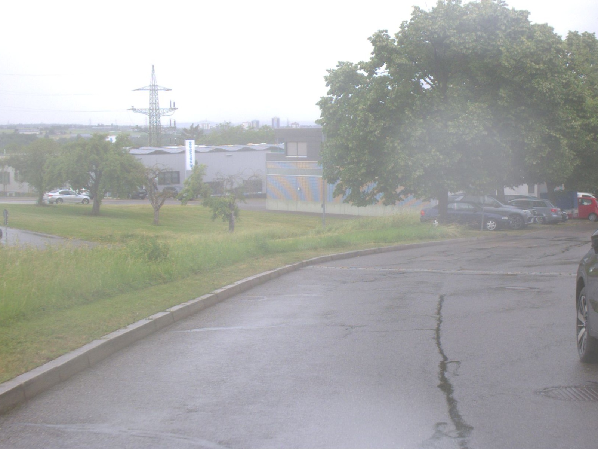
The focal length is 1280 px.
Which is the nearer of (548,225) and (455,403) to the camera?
(455,403)

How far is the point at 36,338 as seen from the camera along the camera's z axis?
1264 cm

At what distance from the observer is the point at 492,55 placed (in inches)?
1934

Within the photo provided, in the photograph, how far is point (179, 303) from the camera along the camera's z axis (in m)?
17.0

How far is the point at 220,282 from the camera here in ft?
69.8

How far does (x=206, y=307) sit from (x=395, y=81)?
105ft

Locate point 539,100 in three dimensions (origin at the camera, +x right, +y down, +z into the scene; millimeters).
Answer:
(9049, -4633, 48030)

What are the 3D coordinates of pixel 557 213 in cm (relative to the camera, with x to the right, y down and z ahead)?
(1376, -61, 6809)

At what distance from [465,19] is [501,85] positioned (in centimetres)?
335

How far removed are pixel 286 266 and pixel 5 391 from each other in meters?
16.4

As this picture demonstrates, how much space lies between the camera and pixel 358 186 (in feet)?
156

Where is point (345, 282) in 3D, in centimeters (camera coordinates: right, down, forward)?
(85, 106, 2354)

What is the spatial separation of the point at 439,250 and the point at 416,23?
1543 cm

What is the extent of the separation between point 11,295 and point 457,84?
37.4m

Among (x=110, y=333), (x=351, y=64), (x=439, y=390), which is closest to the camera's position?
(x=439, y=390)

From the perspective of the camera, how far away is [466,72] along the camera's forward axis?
51.3 m

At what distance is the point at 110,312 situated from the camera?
15.4m

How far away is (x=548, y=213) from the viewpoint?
68.2 meters

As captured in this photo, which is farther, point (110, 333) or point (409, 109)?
point (409, 109)

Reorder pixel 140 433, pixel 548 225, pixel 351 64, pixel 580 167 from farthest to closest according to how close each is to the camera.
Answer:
1. pixel 580 167
2. pixel 548 225
3. pixel 351 64
4. pixel 140 433

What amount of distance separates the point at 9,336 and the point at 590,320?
5.69m

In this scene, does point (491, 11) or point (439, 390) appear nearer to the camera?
point (439, 390)

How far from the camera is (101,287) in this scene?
16966mm
